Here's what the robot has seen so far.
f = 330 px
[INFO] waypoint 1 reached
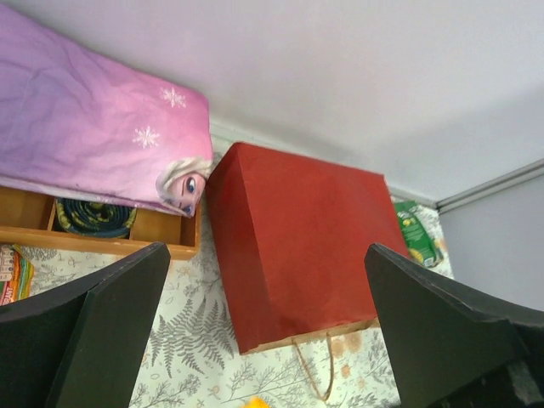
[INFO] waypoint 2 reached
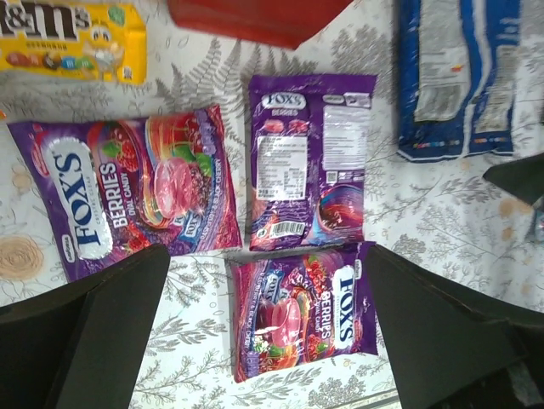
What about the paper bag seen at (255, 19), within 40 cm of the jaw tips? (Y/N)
Y

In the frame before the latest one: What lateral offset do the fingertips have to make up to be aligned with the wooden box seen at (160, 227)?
15.9 cm to the left

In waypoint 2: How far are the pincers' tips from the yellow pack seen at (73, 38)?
22.7 cm

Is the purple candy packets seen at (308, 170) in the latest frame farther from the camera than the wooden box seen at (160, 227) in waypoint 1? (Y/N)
N

